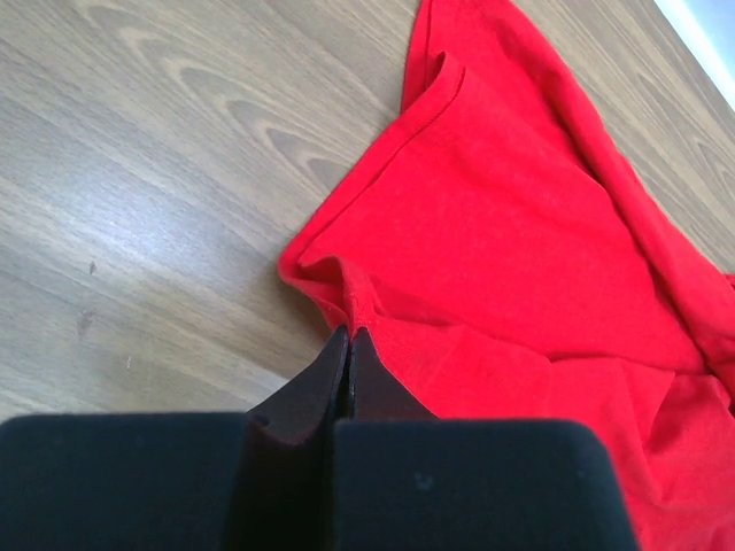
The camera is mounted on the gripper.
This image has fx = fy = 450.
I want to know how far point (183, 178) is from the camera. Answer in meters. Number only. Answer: 0.225
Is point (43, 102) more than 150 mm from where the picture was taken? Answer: Yes.
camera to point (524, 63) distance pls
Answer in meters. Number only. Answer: 0.314
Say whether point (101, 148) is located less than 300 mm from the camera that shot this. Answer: Yes.
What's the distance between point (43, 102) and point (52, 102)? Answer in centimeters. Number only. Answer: 0.3
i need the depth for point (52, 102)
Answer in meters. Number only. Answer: 0.202
